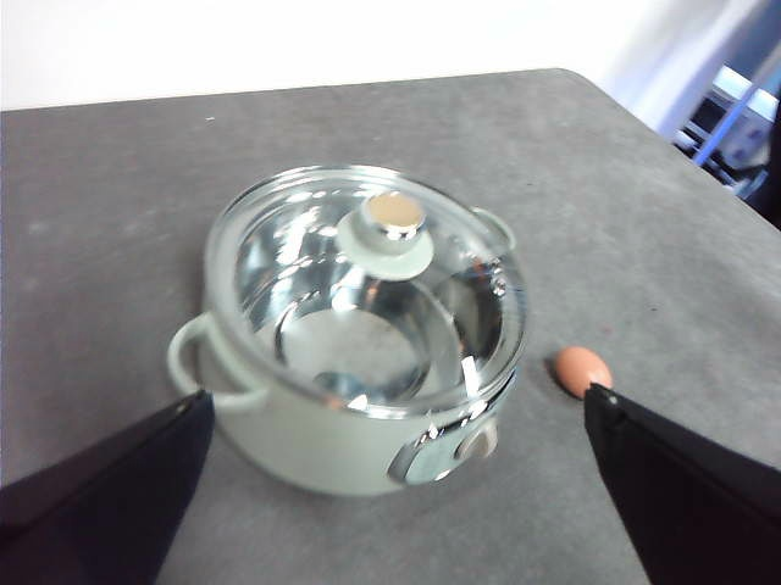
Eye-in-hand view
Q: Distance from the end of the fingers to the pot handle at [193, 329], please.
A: 25.9 centimeters away.
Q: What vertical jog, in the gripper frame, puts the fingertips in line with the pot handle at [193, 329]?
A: The gripper should go 7.5 centimeters down.
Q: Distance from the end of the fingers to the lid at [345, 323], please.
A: 38.1 centimeters away.
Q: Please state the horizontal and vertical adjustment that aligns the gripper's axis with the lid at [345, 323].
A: Move the gripper 4.9 centimeters left and 13.3 centimeters down.
